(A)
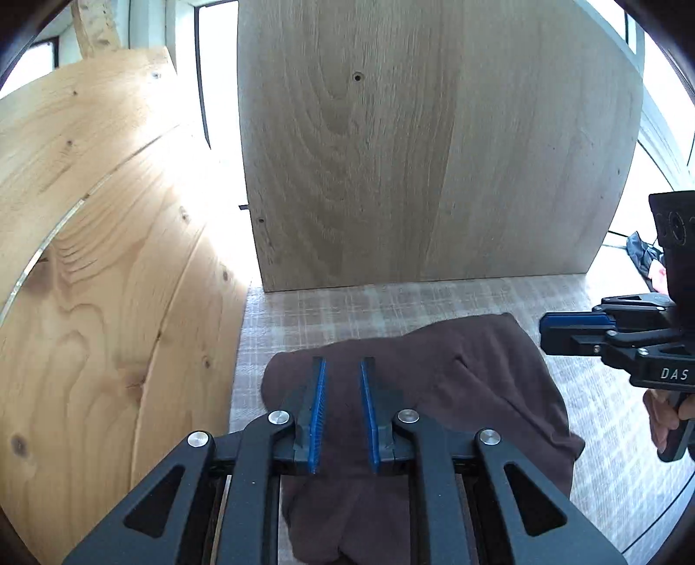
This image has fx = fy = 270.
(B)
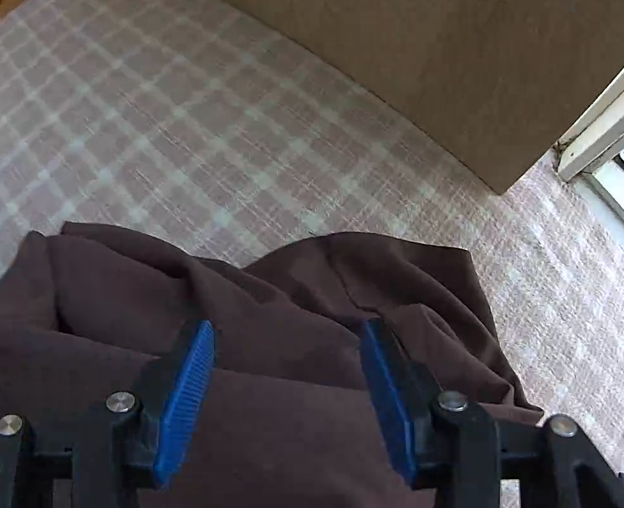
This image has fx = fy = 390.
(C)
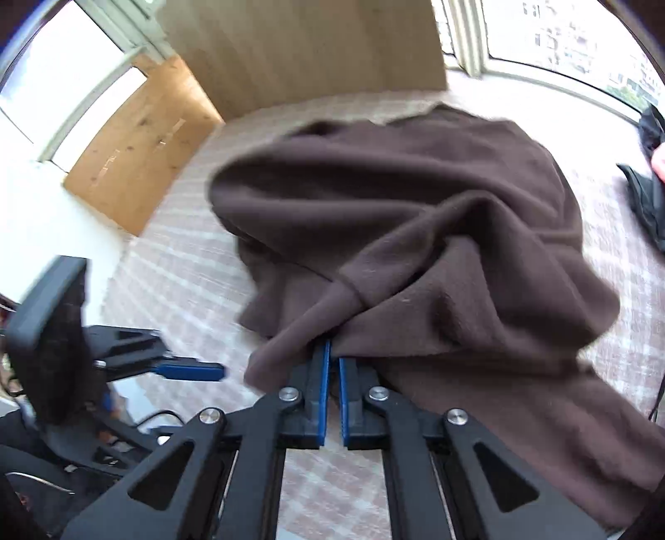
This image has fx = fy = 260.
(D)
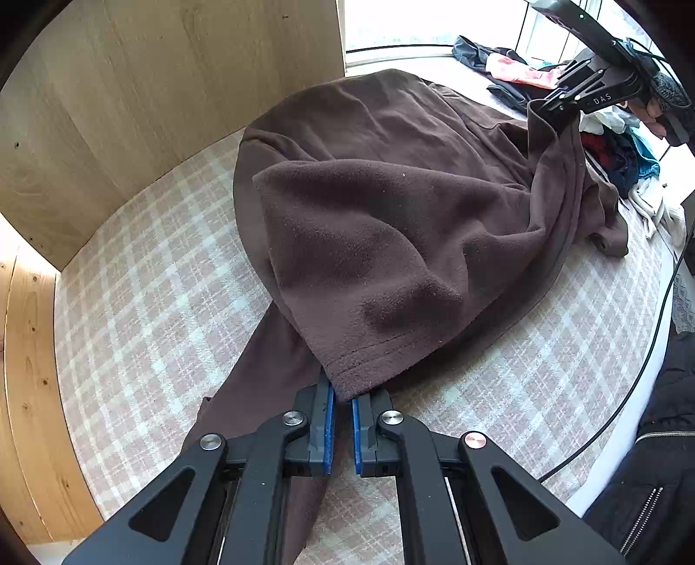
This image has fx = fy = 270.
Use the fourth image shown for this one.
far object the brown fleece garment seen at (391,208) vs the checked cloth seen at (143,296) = checked cloth
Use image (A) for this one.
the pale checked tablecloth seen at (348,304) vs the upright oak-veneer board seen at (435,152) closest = upright oak-veneer board
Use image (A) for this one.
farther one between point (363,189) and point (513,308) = point (513,308)
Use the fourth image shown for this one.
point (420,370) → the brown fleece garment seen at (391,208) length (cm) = 11.6
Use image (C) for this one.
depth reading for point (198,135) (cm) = 56.5
